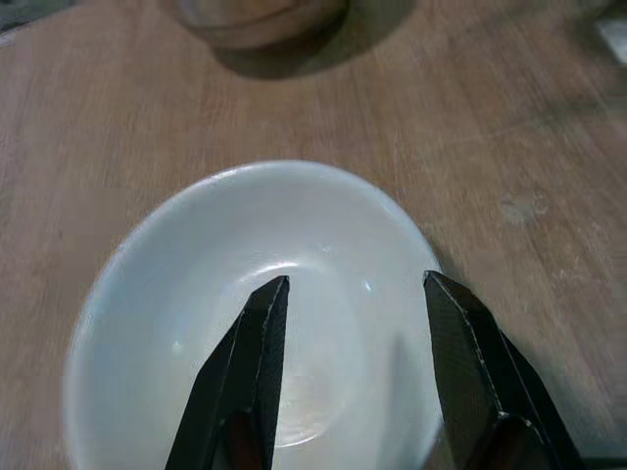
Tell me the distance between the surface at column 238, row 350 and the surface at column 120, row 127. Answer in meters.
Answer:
0.276 m
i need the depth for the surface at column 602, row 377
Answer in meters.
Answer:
0.140 m
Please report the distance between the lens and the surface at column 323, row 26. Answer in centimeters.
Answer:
27.0 cm
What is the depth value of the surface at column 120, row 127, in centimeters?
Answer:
29.7 cm
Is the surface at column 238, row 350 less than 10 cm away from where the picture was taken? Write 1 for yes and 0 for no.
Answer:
1
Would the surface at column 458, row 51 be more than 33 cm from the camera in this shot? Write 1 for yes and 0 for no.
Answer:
0
